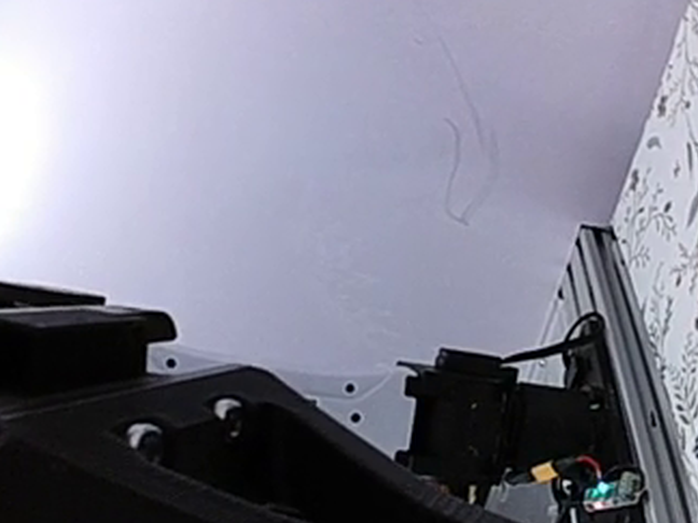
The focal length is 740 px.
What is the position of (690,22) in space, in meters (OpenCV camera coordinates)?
(0.231, -0.171, 0.454)

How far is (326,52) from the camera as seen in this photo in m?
0.59

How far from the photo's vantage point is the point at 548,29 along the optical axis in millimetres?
554

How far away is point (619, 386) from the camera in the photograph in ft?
1.53

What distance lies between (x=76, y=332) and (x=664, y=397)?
0.38 m

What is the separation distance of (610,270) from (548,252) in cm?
11.9

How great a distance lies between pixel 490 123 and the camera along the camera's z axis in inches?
23.94

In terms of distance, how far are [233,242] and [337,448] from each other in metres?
0.61

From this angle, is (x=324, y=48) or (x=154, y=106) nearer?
(x=324, y=48)

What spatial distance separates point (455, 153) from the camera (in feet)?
2.06

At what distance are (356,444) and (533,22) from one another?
0.51 metres

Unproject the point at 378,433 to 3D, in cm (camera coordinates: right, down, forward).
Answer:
(1.7, 10.6, 44.5)

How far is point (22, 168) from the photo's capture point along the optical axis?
68.6 centimetres

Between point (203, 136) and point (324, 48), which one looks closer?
point (324, 48)

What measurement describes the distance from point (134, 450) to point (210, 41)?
564 mm

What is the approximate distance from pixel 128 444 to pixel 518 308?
65.5cm

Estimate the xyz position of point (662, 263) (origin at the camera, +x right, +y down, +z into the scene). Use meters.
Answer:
(0.202, 0.000, 0.444)

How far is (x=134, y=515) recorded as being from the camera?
0.07 meters

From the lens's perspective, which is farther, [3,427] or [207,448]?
[207,448]

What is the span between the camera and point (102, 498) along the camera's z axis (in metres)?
0.07

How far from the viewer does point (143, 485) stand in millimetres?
75

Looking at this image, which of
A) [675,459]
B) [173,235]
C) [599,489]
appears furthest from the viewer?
[173,235]

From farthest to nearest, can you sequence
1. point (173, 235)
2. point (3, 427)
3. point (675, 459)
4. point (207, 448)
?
point (173, 235) → point (675, 459) → point (207, 448) → point (3, 427)
